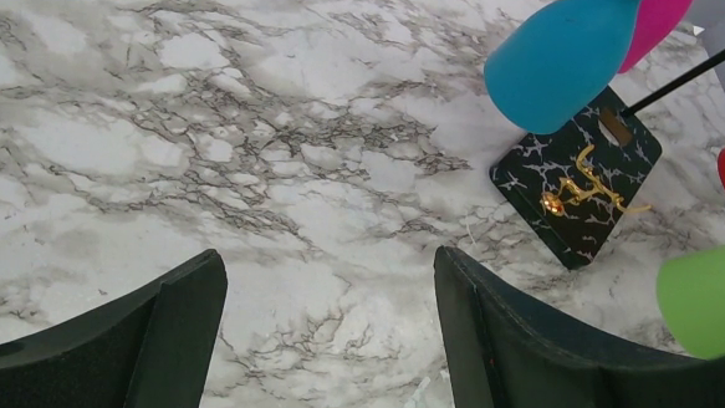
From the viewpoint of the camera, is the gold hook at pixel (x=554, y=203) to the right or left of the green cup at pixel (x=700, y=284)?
Left.
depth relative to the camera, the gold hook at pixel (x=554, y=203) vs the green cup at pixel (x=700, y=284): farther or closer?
Farther.
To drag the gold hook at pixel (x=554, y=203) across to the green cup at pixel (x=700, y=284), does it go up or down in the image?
Down.
